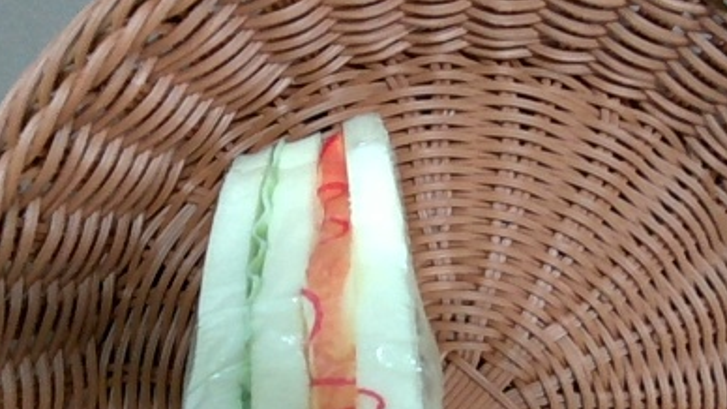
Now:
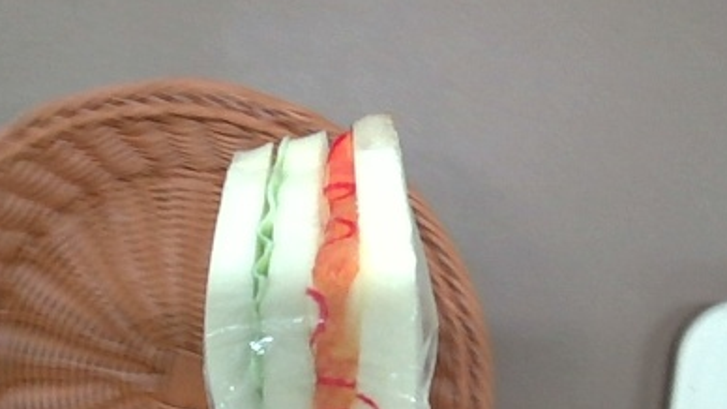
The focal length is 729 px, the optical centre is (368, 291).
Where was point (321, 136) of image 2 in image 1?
moved
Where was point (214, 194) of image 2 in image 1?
[607, 139]
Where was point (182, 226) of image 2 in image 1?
[539, 168]
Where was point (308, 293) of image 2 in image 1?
moved
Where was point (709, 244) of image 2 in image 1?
out of view
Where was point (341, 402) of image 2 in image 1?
moved
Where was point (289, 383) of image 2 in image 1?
moved
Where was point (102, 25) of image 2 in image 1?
out of view
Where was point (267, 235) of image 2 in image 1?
moved
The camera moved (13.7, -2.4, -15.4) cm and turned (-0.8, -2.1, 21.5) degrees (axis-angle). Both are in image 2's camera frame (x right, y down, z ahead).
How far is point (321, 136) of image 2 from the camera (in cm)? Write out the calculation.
Same point in image 1: it moved, so can't triangulate
Depth ≈ 19.7 cm
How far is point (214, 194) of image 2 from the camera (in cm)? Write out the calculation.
Same point in image 1: (607, 139)
Lens distortion: small
Corrected for the turn = (607, 139) rotated by (0.8, 2.1, -21.5) degrees = (562, 44)
Disparity in x = 562 − 214 = 348 px
Pixels from centre = 562 − 368 = 194 px
Depth = (focal length × move right − pixels from centre × move ahead) / disparity = (729 × 13.7 − 194 × (-15.4)) / 348 = (9987.3 − (-2987.6)) / 348 = 12974.9 / 348 = 37.3 cm
